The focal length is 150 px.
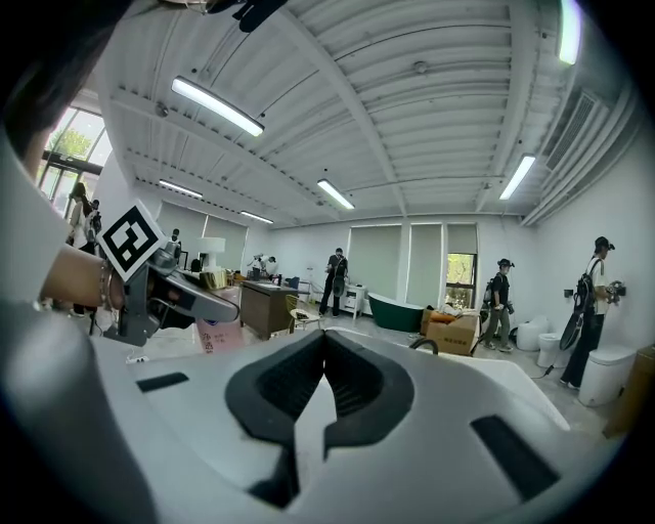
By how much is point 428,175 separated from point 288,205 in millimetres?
3653

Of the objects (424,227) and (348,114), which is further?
(424,227)

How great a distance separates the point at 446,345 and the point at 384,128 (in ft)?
10.27

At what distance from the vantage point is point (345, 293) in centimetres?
379.2

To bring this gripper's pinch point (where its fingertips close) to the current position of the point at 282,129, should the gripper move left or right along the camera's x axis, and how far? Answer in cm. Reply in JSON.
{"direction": "left", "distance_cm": 59.3}

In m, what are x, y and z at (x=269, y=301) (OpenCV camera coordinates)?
(-0.697, 0.525, 1.753)

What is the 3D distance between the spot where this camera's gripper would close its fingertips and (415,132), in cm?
236.4

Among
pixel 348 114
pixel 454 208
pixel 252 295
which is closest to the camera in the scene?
pixel 348 114

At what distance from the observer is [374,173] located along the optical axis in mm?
2455

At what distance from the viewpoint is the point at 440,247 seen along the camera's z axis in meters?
3.15

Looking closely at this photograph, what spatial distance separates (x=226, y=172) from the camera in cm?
272.1

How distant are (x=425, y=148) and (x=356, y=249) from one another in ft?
9.99

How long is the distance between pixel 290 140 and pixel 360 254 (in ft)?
10.63

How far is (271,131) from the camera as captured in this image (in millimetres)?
1708

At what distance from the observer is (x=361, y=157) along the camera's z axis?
6.922 feet

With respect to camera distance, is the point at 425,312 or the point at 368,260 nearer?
the point at 425,312

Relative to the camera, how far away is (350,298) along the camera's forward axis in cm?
370.3

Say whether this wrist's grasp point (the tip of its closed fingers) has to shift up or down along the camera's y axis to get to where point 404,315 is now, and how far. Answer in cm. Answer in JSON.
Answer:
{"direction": "down", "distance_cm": 109.9}

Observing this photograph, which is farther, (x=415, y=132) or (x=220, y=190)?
(x=220, y=190)

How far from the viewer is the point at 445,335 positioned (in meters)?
1.84

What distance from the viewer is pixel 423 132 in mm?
1410

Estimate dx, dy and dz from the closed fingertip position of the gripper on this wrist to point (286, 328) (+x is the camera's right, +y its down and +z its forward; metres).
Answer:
(-0.542, 0.875, 1.791)

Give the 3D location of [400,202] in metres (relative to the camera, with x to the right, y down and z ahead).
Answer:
(1.532, -1.169, 2.968)

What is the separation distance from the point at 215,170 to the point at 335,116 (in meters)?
2.75

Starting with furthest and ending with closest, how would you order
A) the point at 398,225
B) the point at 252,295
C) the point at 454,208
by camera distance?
the point at 398,225, the point at 454,208, the point at 252,295

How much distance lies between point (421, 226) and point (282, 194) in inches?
141.57

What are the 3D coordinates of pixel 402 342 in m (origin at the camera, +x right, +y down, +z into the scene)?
(1.258, 1.423, 2.256)
